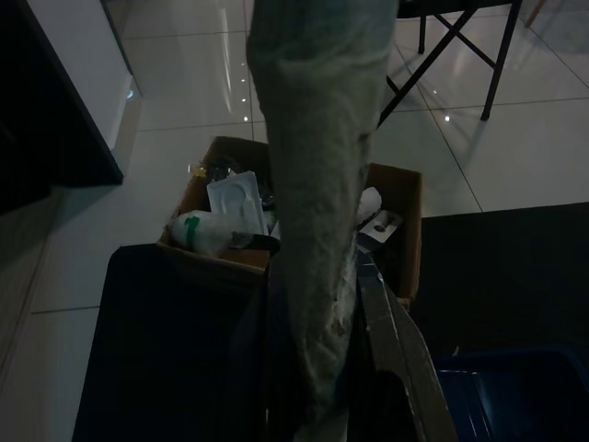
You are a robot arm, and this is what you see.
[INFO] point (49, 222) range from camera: 82.5 centimetres
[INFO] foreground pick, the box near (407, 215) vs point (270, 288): point (270, 288)
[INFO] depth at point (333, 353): 6.3 centimetres
